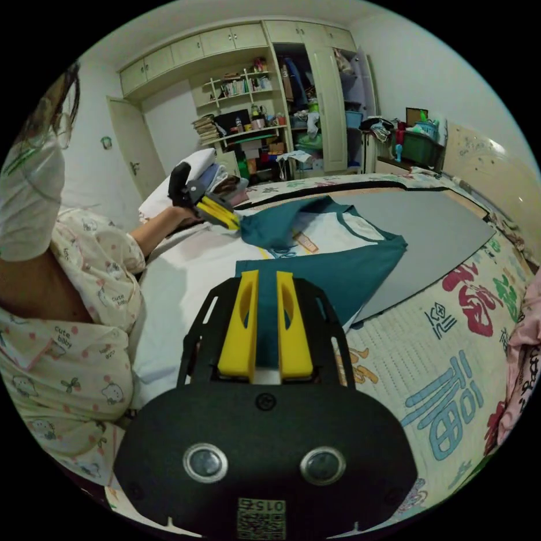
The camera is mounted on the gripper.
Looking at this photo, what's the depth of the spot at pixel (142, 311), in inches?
20.3 inches

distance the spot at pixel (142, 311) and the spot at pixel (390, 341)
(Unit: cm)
83.6 centimetres

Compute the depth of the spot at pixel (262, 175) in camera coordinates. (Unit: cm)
416.0 centimetres

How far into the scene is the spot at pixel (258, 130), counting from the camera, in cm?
323.0 centimetres

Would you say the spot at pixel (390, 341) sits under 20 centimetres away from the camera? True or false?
false

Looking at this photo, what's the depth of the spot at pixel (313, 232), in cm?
68.2 centimetres

